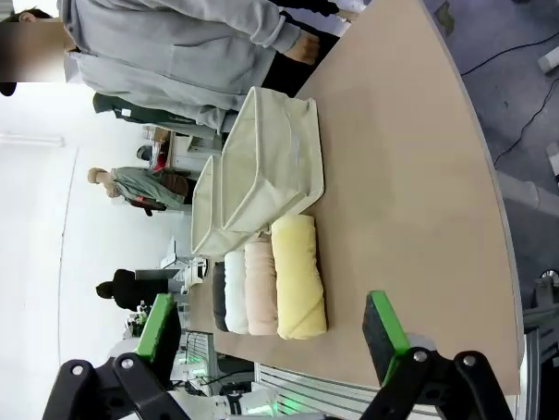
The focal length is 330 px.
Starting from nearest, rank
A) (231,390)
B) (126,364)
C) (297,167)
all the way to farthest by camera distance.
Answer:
(126,364)
(297,167)
(231,390)

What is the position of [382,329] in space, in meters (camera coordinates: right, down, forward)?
(0.037, 0.043, 0.111)

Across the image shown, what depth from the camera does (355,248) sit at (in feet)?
1.638

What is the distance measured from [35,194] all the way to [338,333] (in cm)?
552.0

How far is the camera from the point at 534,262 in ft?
2.970

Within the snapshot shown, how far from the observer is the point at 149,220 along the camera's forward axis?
5067 mm

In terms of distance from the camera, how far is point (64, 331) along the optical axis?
375.6cm

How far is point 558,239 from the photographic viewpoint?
83.1cm

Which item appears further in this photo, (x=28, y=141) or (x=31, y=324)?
(x=28, y=141)

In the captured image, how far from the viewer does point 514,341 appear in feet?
0.795

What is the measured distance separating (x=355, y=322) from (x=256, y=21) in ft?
1.919

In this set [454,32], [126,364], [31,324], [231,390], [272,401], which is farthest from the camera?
[31,324]

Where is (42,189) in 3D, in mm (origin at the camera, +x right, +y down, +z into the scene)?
(-3790, -344, 4410)

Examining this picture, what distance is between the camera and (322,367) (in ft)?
1.753

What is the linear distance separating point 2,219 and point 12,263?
0.737m

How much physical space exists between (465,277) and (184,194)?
114.34 inches

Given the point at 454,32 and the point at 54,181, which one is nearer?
the point at 454,32

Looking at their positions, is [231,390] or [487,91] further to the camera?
[231,390]

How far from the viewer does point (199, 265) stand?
2423mm

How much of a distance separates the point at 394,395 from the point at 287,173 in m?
0.508

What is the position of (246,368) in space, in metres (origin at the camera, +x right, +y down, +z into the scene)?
(-0.224, 1.071, 2.079)

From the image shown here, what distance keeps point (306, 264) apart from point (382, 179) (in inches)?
7.57

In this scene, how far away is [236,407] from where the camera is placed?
39.00 inches
